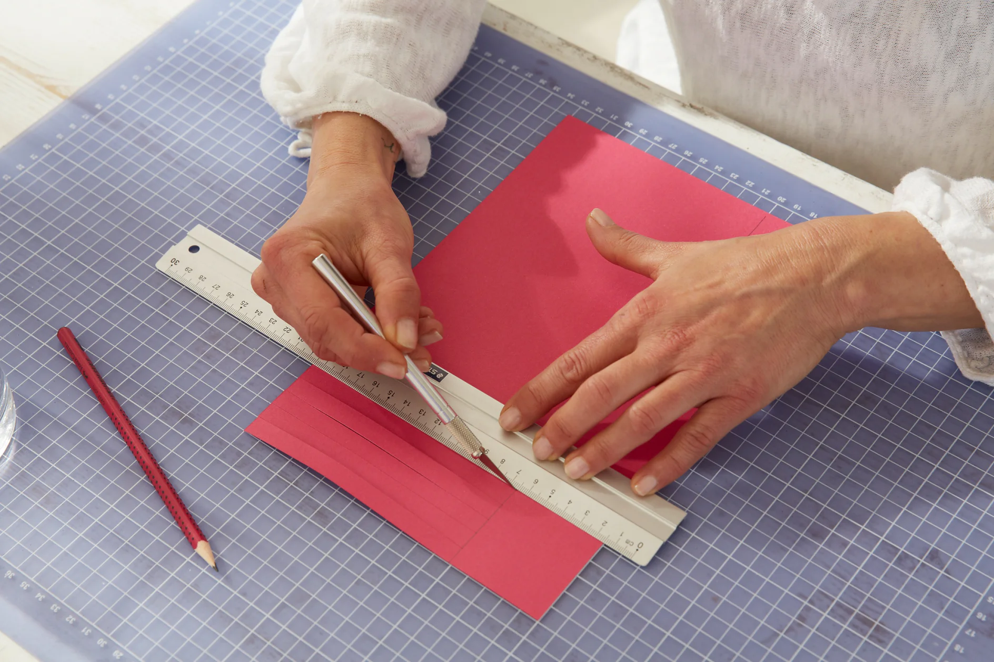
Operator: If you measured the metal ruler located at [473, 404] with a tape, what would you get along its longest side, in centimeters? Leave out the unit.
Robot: 29.6
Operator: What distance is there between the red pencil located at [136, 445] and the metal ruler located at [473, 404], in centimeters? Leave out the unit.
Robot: 17.4
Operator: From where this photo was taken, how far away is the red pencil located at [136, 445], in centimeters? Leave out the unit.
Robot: 68.0
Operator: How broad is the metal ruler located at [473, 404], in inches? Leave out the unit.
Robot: 1.3
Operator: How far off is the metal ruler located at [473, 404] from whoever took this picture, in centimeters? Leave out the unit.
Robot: 69.4
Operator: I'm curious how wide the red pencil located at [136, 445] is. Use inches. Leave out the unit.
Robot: 0.3
